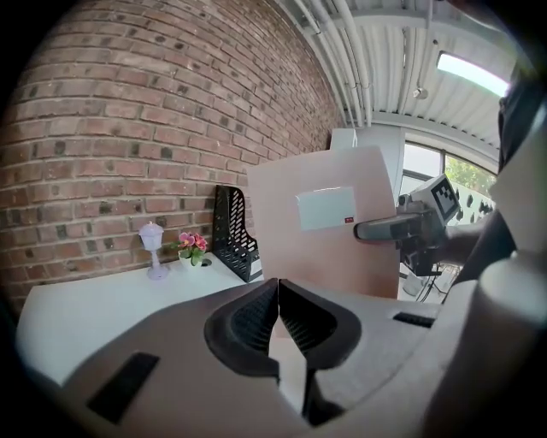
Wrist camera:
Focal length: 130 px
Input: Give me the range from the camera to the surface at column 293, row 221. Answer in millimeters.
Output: It's 194 millimeters away.
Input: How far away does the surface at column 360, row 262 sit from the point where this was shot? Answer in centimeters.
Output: 17.0 centimeters, roughly.
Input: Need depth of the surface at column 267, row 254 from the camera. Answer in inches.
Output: I'd estimate 8.0 inches.
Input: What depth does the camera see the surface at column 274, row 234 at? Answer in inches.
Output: The camera is 7.9 inches from the surface at column 274, row 234.
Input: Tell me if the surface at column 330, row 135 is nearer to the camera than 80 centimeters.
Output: no
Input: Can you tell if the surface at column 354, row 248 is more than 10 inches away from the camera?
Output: no
